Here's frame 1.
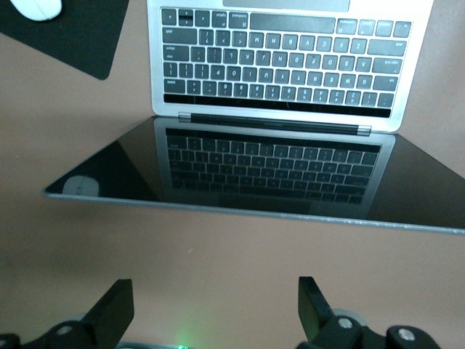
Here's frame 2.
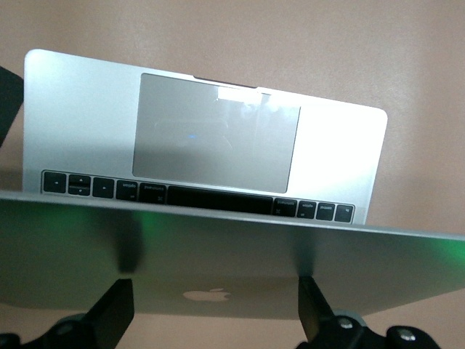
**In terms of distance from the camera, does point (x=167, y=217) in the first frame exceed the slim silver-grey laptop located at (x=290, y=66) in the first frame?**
Yes

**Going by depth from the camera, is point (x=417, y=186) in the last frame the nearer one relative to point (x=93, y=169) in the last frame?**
No

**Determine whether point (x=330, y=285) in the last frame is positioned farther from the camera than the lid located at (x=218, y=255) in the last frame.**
Yes

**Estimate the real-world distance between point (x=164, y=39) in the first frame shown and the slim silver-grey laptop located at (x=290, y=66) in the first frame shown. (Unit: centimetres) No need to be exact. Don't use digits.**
Fifteen centimetres

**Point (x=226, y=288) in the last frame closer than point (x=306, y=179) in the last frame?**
Yes

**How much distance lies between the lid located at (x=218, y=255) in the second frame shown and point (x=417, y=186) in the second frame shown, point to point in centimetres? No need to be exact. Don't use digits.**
Twenty-five centimetres

